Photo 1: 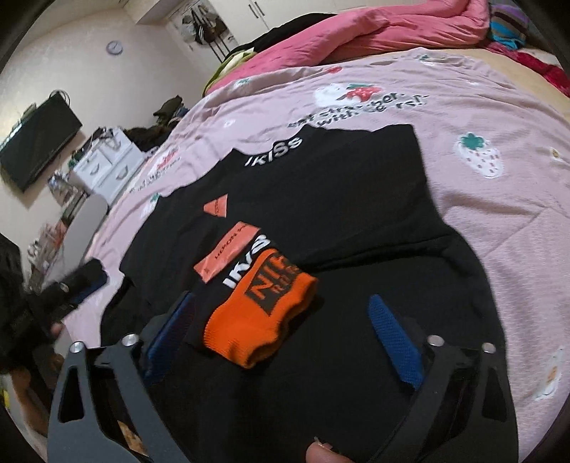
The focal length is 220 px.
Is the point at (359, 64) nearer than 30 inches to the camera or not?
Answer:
Yes
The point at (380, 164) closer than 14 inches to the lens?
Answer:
Yes
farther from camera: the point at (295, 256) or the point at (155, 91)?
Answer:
The point at (155, 91)
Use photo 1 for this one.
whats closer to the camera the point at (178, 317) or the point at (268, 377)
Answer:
The point at (178, 317)
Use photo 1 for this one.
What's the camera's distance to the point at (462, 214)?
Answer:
5 inches
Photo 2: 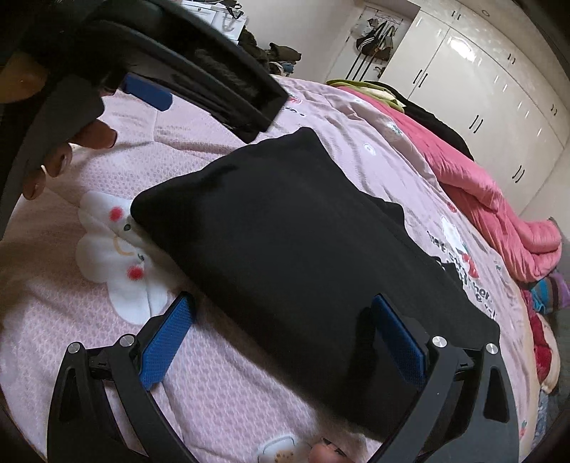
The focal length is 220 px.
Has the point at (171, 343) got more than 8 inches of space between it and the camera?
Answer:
No
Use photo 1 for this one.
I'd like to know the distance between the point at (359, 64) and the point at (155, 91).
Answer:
100 inches
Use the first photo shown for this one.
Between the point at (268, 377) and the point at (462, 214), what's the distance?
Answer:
7 inches
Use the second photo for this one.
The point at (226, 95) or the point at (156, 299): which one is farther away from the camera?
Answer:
The point at (156, 299)
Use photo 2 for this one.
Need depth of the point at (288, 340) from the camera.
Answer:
4 inches
